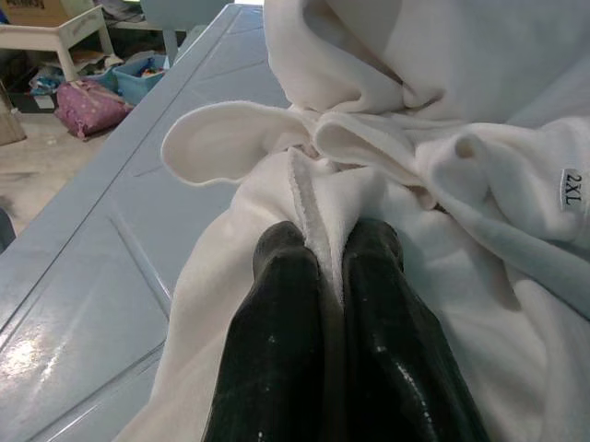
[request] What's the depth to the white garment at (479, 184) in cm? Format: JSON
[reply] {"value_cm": 10.7}
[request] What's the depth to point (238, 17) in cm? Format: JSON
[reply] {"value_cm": 54.7}
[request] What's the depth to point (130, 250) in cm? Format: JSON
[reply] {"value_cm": 18.4}
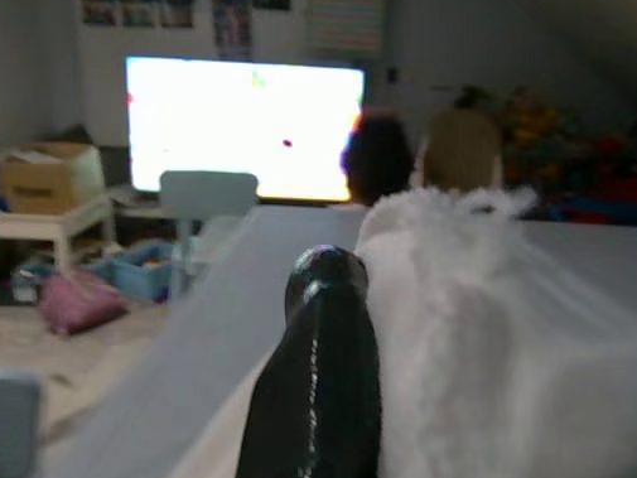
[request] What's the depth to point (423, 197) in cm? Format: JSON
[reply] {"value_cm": 9.7}
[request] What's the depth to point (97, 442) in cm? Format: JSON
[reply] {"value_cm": 31.2}
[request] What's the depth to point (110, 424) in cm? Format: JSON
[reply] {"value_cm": 32.8}
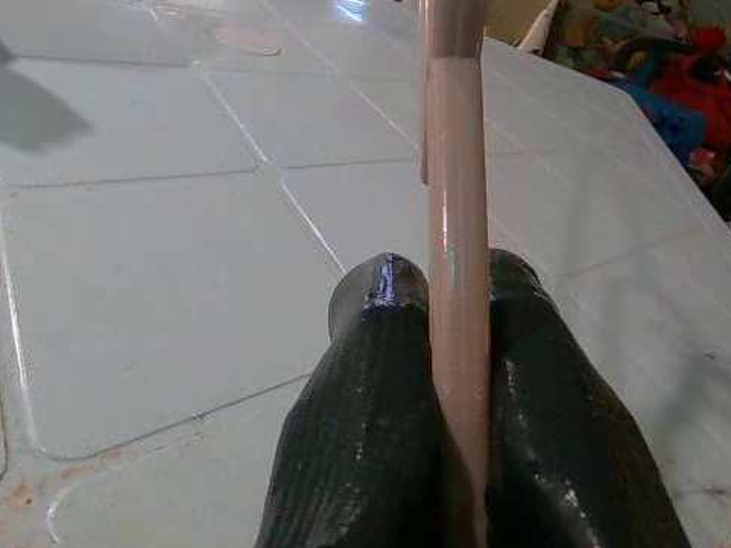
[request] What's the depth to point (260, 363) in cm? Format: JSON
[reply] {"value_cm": 17.4}
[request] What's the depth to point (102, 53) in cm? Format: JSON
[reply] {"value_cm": 30.4}
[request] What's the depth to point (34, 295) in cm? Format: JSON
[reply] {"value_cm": 16.6}
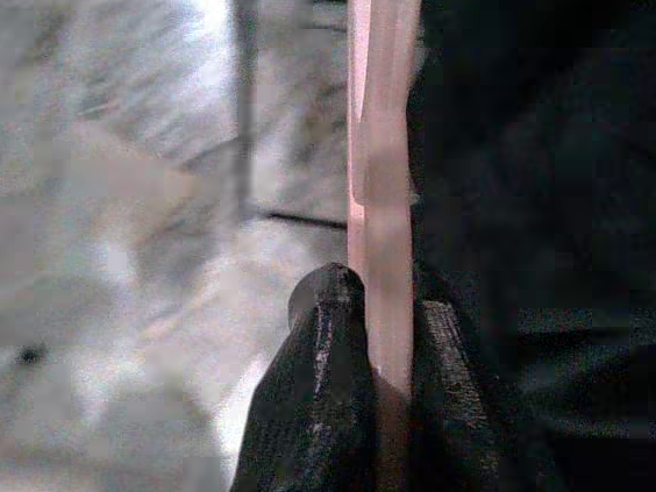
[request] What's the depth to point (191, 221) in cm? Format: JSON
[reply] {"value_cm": 89.9}
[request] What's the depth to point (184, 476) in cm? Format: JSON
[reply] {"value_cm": 67.9}
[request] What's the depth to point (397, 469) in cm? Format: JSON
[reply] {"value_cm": 6.3}
